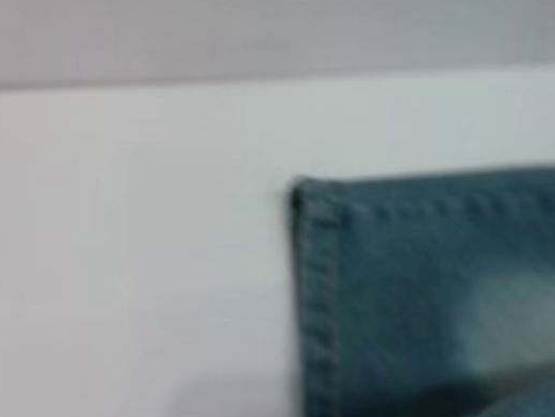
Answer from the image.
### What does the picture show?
It shows the corner of a blue denim item on a white surface, seen close up and out of focus.

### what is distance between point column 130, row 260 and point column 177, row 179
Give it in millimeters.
65

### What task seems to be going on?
Possibly folding or handling clothing.

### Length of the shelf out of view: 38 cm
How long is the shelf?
The shelf is 38 cm long.

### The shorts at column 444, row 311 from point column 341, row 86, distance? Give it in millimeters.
179

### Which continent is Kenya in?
Kenya is in Africa.

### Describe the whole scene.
A piece of blue denim with stitched edges lies on a plain white surface, coming in from the lower right. A grey band runs across the top of the view. The picture is quite blurry, and part of the fabric looks faded.

